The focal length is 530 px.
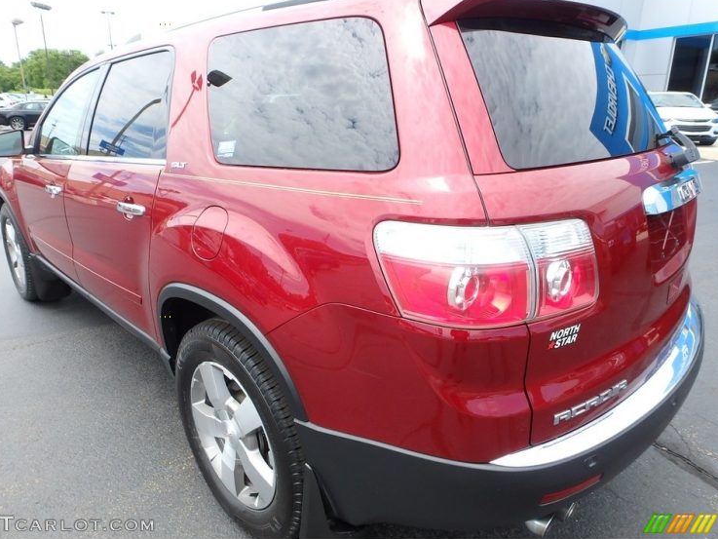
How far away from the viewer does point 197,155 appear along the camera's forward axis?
2012mm

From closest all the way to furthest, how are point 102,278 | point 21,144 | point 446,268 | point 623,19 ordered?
point 446,268 < point 623,19 < point 102,278 < point 21,144

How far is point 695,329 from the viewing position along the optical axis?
6.81 feet

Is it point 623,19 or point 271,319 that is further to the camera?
point 623,19

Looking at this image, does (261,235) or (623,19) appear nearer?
(261,235)

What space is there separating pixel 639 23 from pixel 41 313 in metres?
23.5

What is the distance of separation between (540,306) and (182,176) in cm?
141

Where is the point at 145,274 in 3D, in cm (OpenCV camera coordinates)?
(-93, 2, 230)

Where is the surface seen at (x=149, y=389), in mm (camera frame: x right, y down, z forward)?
(-1230, 703, 3104)

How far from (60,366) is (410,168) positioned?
9.81 feet

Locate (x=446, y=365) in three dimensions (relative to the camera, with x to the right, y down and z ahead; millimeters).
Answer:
(215, 234, 1302)

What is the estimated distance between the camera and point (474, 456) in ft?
4.47

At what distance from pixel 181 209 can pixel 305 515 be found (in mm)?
1164

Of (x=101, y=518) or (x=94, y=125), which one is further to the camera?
(x=94, y=125)

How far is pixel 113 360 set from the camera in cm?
346

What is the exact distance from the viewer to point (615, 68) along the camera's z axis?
1908 mm

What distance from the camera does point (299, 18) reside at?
1746 millimetres

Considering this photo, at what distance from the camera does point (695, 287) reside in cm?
460

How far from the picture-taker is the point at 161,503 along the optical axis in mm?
2244

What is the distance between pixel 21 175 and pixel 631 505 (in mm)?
4161

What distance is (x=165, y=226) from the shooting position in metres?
2.07

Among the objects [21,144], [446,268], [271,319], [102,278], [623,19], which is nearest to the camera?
[446,268]

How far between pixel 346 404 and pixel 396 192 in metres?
0.60
